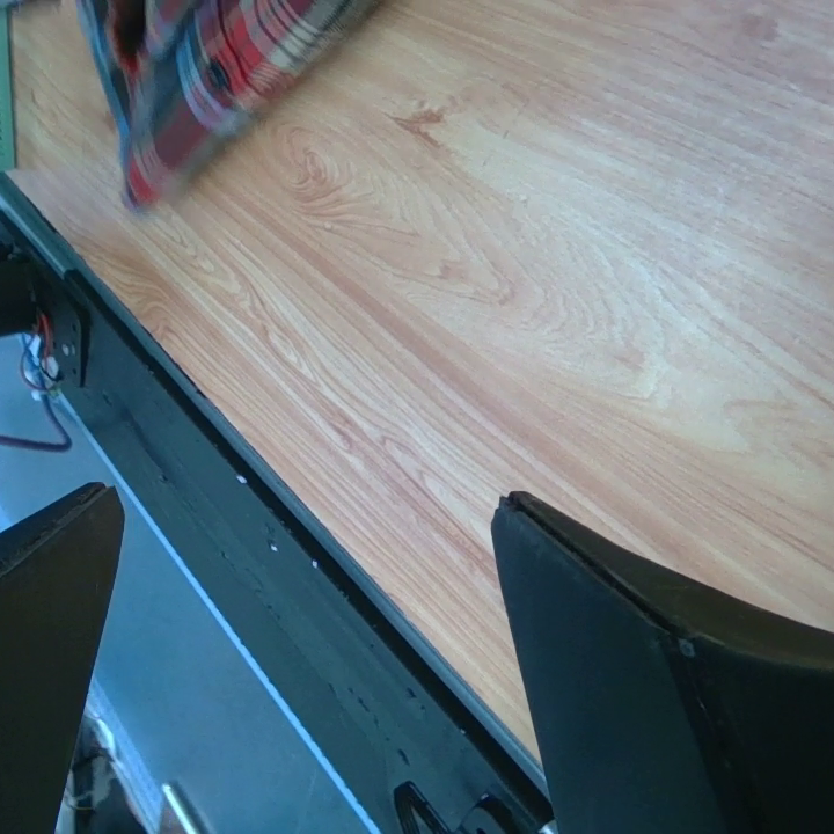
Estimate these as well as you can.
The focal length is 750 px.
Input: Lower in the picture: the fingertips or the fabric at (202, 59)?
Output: The fingertips are lower in the picture.
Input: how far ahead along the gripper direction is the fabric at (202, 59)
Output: 23.4 centimeters from the fingertips.
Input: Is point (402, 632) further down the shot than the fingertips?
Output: Yes.
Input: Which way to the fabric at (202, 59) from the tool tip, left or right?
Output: Confirmed: left.
